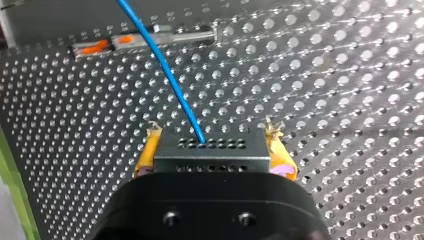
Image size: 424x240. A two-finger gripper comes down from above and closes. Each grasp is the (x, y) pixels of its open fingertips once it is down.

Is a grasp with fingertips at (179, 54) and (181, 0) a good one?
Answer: No

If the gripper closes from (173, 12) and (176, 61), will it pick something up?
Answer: No

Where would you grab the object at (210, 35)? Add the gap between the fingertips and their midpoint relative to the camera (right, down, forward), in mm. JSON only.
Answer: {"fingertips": [[201, 21], [203, 51]], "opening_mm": 30, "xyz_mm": [-9, -88, 303]}

